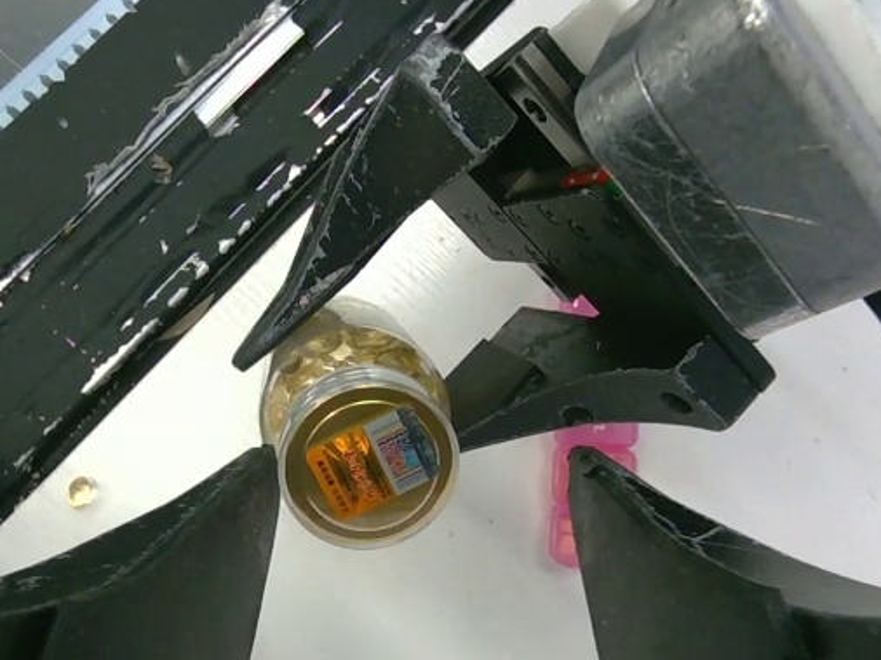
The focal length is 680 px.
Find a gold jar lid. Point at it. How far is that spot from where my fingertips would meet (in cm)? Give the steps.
Where the fingertips would meet: pixel (423, 460), depth ≈ 14.9 cm
Gold jar lid: pixel (368, 458), depth ≈ 14.6 cm
Forward = object depth − fingertip depth = 14.6 − 14.9 = -0.3 cm
Right of the fingertips ≈ -1.2 cm
Down from the fingertips ≈ -0.1 cm
Total distance = √(forward² + right² + down²) = √((-0.3)² + (-1.2)² + (-0.1)²) = 1.2 cm
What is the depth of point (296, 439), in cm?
14.3
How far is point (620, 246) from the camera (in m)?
0.14
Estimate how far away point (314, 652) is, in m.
0.33
